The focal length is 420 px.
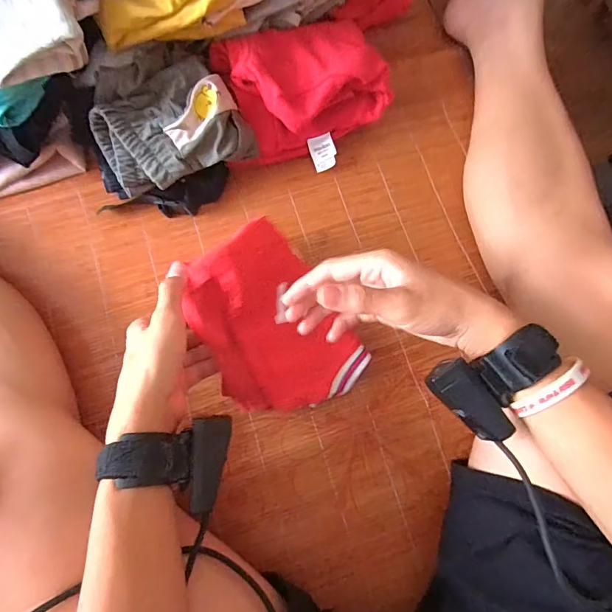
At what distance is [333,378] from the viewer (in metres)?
0.428

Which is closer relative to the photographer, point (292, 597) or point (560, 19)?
point (292, 597)

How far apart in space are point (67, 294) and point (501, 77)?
1.933 ft

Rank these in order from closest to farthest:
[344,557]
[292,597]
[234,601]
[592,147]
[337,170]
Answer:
1. [234,601]
2. [292,597]
3. [344,557]
4. [337,170]
5. [592,147]

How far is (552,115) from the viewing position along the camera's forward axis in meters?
0.475

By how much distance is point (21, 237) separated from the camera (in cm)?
48.5

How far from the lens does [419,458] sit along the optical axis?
43.7 cm

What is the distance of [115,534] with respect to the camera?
265 mm

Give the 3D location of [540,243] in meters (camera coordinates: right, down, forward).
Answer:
(0.233, -0.062, 0.416)

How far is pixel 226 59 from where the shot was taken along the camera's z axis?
1.583 feet

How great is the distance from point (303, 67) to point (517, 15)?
30.4 cm

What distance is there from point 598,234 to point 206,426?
40.6cm

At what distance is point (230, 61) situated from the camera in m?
0.476

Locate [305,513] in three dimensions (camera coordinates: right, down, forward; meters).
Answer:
(0.000, 0.208, 0.418)

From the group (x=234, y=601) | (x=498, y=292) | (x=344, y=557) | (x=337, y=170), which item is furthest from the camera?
(x=337, y=170)

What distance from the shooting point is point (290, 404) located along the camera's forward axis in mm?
418

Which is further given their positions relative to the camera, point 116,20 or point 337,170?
point 337,170

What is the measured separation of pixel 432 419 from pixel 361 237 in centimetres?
22.3

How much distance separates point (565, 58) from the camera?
4.790 feet

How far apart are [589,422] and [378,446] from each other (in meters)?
0.198

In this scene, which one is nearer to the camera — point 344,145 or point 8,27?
point 8,27

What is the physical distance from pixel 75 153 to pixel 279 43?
0.907ft

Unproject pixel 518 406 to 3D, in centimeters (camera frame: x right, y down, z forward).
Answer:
(16.3, 7.7, 32.1)
